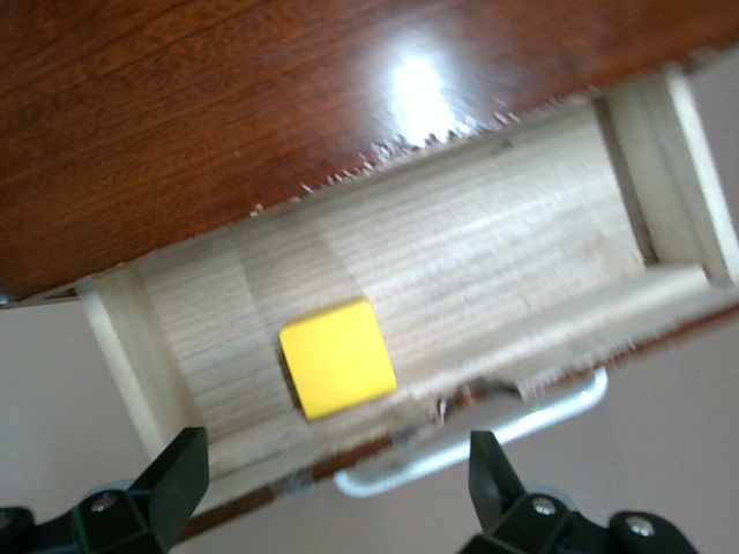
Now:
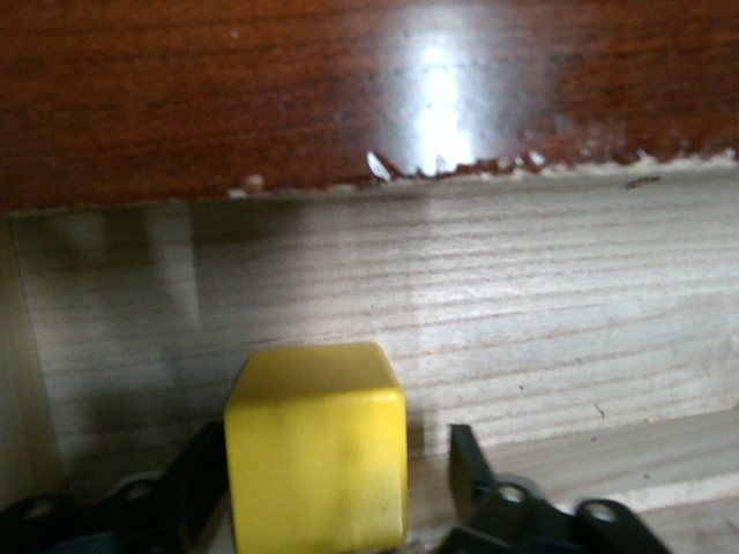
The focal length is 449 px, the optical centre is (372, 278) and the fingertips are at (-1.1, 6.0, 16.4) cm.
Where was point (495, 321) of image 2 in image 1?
[435, 261]
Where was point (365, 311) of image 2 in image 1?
[351, 276]
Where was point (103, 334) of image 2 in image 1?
[204, 328]
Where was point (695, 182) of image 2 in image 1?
[537, 139]
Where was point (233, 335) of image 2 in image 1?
[277, 310]
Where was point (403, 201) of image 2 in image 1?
[354, 204]
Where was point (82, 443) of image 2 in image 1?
[209, 397]
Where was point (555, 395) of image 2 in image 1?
[491, 299]
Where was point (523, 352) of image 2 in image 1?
[459, 275]
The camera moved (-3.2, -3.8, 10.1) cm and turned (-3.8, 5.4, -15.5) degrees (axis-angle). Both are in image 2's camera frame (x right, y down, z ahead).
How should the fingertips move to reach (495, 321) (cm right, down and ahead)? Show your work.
Same point in image 1: (435, 261)
Lens distortion: small
With the camera's turn undone = (435, 261) rotated by (3.8, -5.4, 15.5) degrees = (399, 243)
Disparity in x = 399 - 495 = -96 px
Pixels from centre = 399 - 372 = 27 px
Depth = (focal length × move right - pixels from centre × move ahead) / disparity = (449 × (-3.2) - 27 × 10.1) / (-96) = (-1436.8 - 272.7) / (-96) = -1709.5 / (-96) = 17.8 cm
Right of the camera = (x - centre x) × depth / focal length = (495 - 372) × 17.8 / 449 = 4.9 cm
Down from the camera = (y - centre y) × depth / focal length = (321 - 278) × 17.8 / 449 = 1.7 cm
Offset = (right, down, depth) - fingertips = (4.9, 1.7, 17.8) - (-1.1, 6.0, 16.4) = (6.0, -4.3, 1.4) cm
Between the fingers? no
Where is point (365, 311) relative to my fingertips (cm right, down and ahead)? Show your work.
Same point in image 1: (351, 276)
Lens distortion: small
With the camera's turn undone = (351, 276) rotated by (3.8, -5.4, 15.5) degrees = (314, 235)
Disparity in y = 235 - 311 = -76 px
Pixels from centre = 235 - 278 = -43 px
Depth = (focal length × move down - pixels from centre × move ahead) / disparity = (449 × (-3.8) - (-43) × 10.1) / (-76) = (-1706.2 - (-434.3)) / (-76) = -1271.9 / (-76) = 16.7 cm
Right of the camera = (x - centre x) × depth / focal length = (365 - 372) × 16.7 / 449 = -0.3 cm
Down from the camera = (y - centre y) × depth / focal length = (311 - 278) × 16.7 / 449 = 1.2 cm
Offset = (right, down, depth) - fingertips = (-0.3, 1.2, 16.7) - (-1.1, 6.0, 16.4) = (0.8, -4.8, 0.3) cm
Between the fingers? no
